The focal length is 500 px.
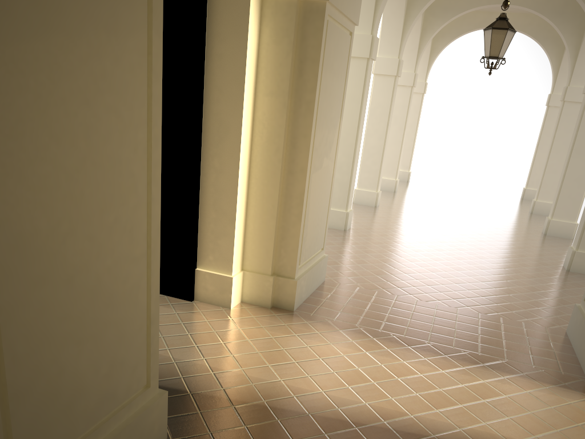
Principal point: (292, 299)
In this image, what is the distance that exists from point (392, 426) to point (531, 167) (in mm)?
18986

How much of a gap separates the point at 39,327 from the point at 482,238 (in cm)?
1156

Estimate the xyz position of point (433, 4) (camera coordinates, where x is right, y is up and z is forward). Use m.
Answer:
(4.55, 9.48, 16.09)

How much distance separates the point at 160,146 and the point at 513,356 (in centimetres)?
480

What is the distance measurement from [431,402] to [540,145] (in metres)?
18.4

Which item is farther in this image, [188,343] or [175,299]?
[175,299]

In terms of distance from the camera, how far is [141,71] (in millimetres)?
2754

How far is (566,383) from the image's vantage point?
5457 millimetres

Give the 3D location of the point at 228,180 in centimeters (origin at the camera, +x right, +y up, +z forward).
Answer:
(-76, 140, 593)

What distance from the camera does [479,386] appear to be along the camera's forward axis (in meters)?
5.19

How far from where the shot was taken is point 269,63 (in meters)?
5.64

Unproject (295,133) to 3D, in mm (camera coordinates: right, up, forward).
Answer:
(30, 1953, 5892)

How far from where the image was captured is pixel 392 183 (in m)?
18.2

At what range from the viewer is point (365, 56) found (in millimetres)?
10125

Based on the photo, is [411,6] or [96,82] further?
[411,6]

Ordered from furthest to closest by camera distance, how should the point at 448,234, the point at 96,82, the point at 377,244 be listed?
the point at 448,234
the point at 377,244
the point at 96,82

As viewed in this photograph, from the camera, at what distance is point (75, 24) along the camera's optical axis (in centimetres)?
225

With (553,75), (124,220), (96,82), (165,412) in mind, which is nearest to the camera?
(96,82)

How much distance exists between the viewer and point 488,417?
15.3 ft

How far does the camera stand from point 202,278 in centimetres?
640

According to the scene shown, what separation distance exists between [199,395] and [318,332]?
1985mm

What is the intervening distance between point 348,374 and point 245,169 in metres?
2.73

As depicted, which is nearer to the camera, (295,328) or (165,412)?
(165,412)
